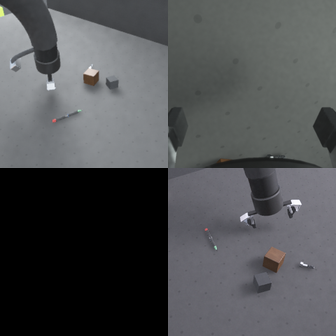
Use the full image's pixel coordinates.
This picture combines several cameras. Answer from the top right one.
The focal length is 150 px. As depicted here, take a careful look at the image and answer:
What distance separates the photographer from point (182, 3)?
0.087 m

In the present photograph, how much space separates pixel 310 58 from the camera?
6.16 inches

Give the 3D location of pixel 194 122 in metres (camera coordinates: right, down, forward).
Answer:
(-0.059, 0.039, 0.146)

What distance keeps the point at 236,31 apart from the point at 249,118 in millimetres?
103

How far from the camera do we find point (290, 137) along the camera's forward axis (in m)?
0.244

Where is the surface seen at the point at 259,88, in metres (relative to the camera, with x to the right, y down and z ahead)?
(0.008, 0.005, 0.154)

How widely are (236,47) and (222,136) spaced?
0.366 ft

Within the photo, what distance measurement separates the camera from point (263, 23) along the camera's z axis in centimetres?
11.5

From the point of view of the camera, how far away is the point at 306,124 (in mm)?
237

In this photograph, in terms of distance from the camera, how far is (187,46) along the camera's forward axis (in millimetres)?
102

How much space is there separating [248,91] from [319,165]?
1.158 ft

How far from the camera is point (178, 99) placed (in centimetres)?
12.3

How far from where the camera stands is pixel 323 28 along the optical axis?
0.463 ft

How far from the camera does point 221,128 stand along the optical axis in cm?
16.7

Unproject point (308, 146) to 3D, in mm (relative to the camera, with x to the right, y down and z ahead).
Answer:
(104, 118, 291)
